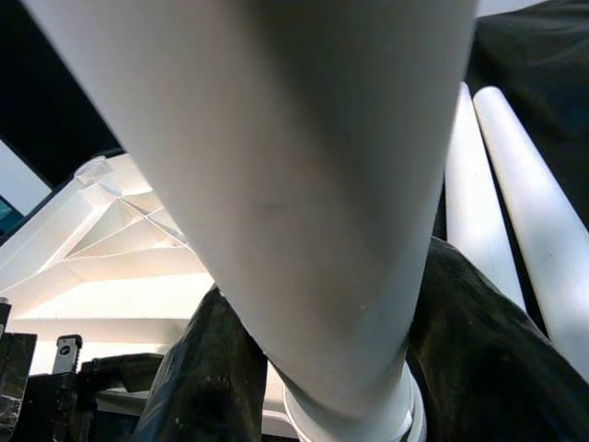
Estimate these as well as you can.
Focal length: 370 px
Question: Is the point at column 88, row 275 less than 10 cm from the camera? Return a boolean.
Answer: false

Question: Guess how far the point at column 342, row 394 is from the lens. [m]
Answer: 0.068

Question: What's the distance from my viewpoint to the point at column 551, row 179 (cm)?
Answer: 24.3

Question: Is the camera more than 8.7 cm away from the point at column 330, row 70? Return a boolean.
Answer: false

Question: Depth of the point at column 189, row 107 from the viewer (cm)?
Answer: 4.3

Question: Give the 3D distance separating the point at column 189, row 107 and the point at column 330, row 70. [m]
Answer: 0.017

